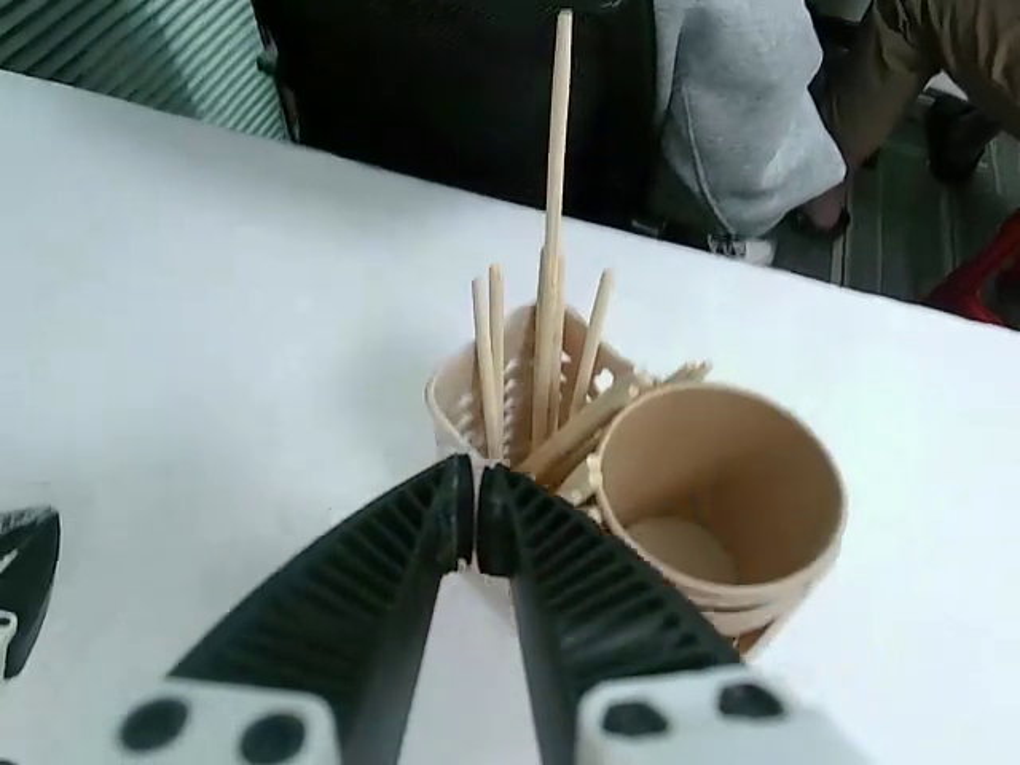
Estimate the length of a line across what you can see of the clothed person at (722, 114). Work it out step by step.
Real span: about 10.8 cm
Edges: (662, 127), (812, 97)
Span in the image = sqrt((812 - 662)^2 + (127 - 97)^2) = 153 px
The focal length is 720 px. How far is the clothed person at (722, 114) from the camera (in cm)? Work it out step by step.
Depth = focal length * real span / span in the image = 720 * 10.8 / 153 = 50.8 cm
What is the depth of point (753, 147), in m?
0.534
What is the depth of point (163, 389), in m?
0.456
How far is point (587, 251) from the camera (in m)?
0.538
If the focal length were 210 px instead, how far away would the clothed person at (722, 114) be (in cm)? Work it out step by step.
Depth = focal length * real span / span in the image = 210 * 10.8 / 153 = 14.8 cm
